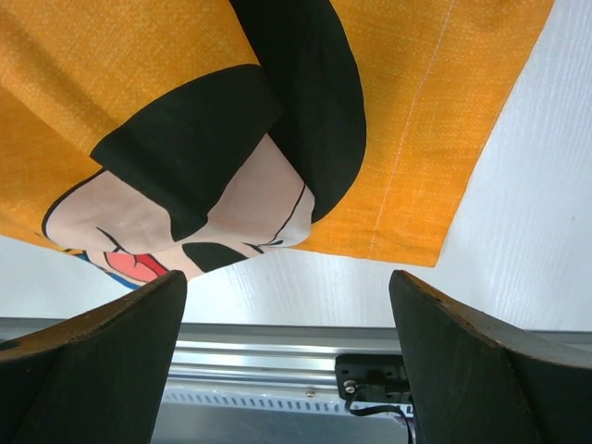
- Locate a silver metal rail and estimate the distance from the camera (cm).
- 269,356, 35.8 cm
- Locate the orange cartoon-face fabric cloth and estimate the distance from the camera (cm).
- 140,65, 13.3 cm
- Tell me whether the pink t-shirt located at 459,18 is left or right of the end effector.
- not found
